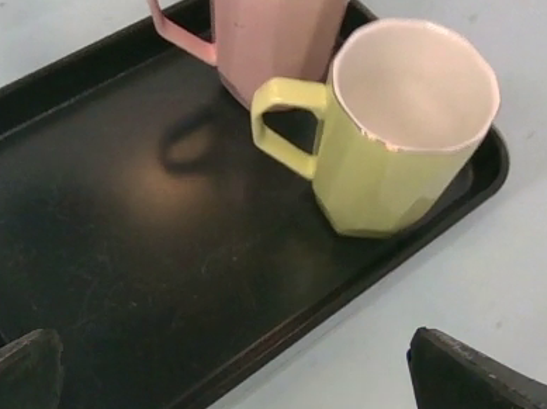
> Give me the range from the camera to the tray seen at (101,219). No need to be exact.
The estimated depth of the tray seen at (101,219) from the camera is 375 millimetres.
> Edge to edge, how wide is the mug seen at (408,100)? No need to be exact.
The mug seen at (408,100) has a width of 106 millimetres.
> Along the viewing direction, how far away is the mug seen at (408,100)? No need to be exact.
In this image, the depth of the mug seen at (408,100) is roughly 325 millimetres.
